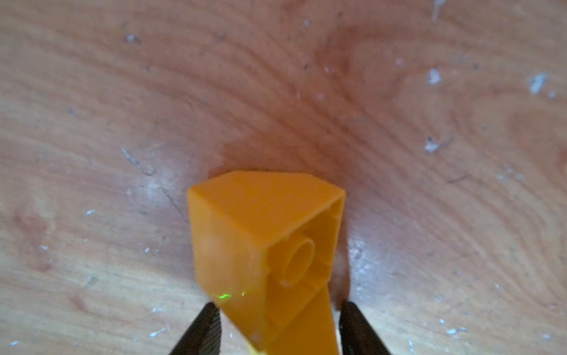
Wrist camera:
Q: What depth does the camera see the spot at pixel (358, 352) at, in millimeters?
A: 70
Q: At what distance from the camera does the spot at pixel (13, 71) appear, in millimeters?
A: 64
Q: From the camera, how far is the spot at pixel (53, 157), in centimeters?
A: 7.4
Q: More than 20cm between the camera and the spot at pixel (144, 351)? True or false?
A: false
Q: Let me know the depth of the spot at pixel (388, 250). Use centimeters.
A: 9.1
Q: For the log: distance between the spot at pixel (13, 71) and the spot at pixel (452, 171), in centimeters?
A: 12.7
